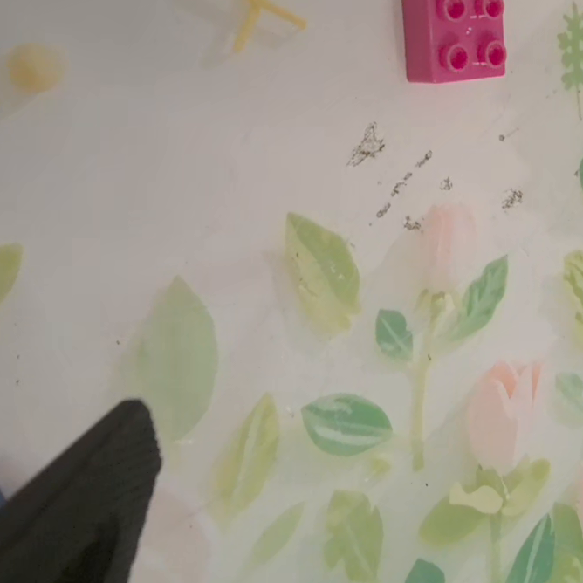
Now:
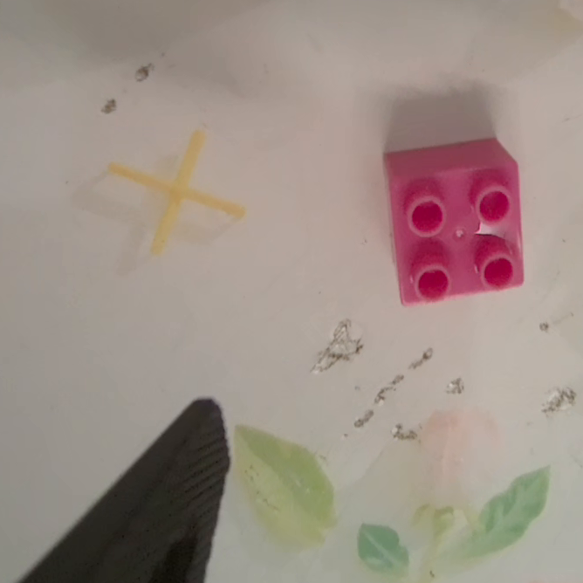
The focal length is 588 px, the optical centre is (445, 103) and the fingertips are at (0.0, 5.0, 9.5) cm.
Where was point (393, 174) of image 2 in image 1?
[412, 0]
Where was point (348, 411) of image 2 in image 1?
[373, 203]
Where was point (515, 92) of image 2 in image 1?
out of view
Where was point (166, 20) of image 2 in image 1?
out of view
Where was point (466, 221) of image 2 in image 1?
[477, 16]
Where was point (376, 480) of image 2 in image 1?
[391, 267]
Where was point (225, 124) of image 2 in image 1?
out of view
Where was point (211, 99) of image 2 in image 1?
out of view
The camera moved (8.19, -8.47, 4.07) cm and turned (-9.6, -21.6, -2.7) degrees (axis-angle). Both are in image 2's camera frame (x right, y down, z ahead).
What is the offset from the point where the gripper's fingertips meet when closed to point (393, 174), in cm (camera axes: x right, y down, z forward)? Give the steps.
Match in image 1: (412, 0)
Lens distortion: small
With the camera's turn undone = (412, 0) rotated by (9.6, 21.6, 2.7) degrees = (653, -112)
Shift in y = -112 - 174 = -286 px
Pixels from centre = -112 - 103 = -215 px
Depth = (focal length · move down - pixels from centre · move ahead) / shift = (588 · (-8.47) - (-215) · 4.07) / (-286) = (-4980.36 - (-875.05)) / (-286) = -4105.31 / (-286) = 14.4 cm
Right of the camera = (x - centre x) · depth / focal length = (393 - 445) · 14.4 / 588 = -1.3 cm
Down from the camera = (y - centre y) · depth / focal length = (174 - 103) · 14.4 / 588 = 1.7 cm
Offset = (right, down, depth) - fingertips = (-1.3, 1.7, 14.4) - (0.0, 5.0, 9.5) = (-1.3, -3.3, 4.9) cm
Between the fingers? no
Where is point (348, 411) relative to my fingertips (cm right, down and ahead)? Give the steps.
Match in image 1: (373, 203)
Lens distortion: small
With the camera's turn undone = (373, 203) rotated by (9.6, 21.6, 2.7) degrees = (596, 105)
Shift in y = 105 - 411 = -306 px
Pixels from centre = 105 - 103 = 2 px
Depth = (focal length · move down - pixels from centre · move ahead) / shift = (588 · (-8.47) - 2 · 4.07) / (-306) = (-4980.36 - 8.14) / (-306) = -4988.5 / (-306) = 16.3 cm
Right of the camera ≈ -2.7 cm
Down from the camera ≈ 8.0 cm
Offset = (right, down, depth) - fingertips = (-2.7, 8.0, 16.3) - (0.0, 5.0, 9.5) = (-2.7, 3.0, 6.8) cm
Between the fingers? no
